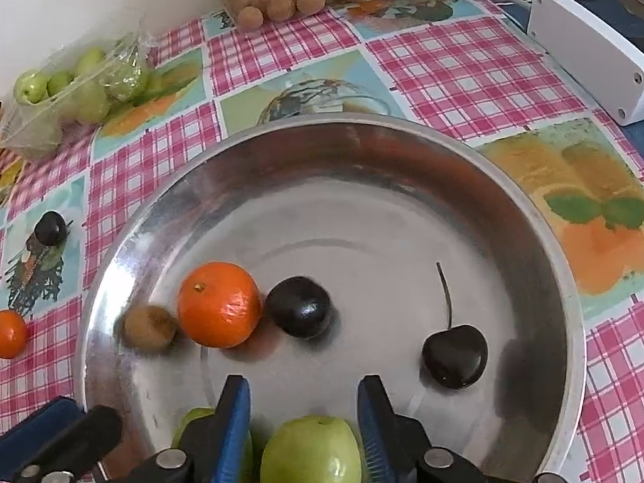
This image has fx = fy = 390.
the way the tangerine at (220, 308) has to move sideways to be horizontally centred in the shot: right.
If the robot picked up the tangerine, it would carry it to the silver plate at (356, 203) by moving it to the right in the frame.
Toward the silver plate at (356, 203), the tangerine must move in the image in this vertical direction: up.
